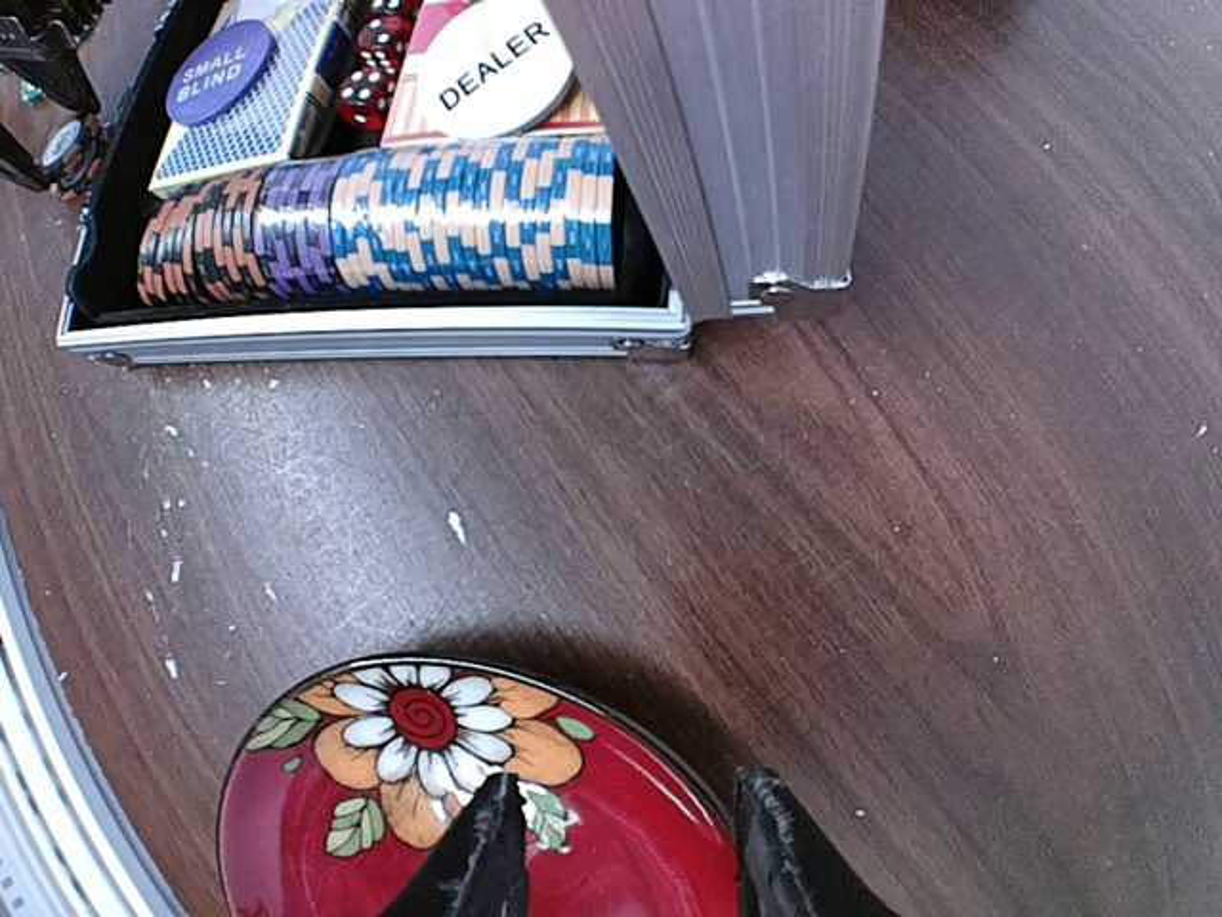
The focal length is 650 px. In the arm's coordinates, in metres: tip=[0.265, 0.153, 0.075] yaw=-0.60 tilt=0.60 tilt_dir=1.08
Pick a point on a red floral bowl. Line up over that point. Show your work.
Red floral bowl: at (350, 778)
Going straight down, the gripper lands at: (646, 728)
Error right in the image ≈ -0.082 m
Error up in the image ≈ -0.022 m
Image right, in the arm's axes = (cos(yaw), sin(yaw)) = (cos(-0.60), sin(-0.60)) = (0.825, -0.565)
Image up, in the arm's axes = (-sin(yaw), cos(yaw)) = (0.565, 0.825)
Move = error right · image right + error up · image up = -0.082 · (0.825, -0.565) + (-0.022) · (0.565, 0.825) = (-0.080, 0.028) m
Target = tip + move = (0.265, 0.153) + (-0.080, 0.028) = (0.185, 0.181) m
Length of the move = √((-0.080)² + 0.028²) = 0.085 m
Lined up to begin with (within 0.02 m)? 0.085 ≥ 0.02, so no
